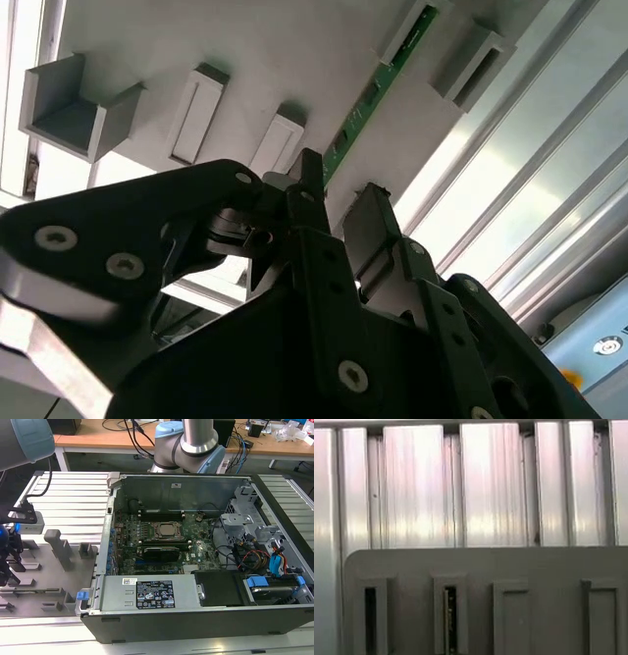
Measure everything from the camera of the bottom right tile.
* **the point at (356, 527) z-depth:** 24.0 cm
* **true distance the point at (488, 628) to the point at (356, 527):** 8.5 cm
* **the point at (515, 609) camera range:** 22.4 cm
* **the point at (523, 621) depth from viewpoint:** 22.4 cm
* **sensor-to-point at (488, 628) distance:** 22.7 cm
* **estimated depth of the point at (369, 635):** 21.8 cm
* **depth at the point at (407, 419):** 24.8 cm
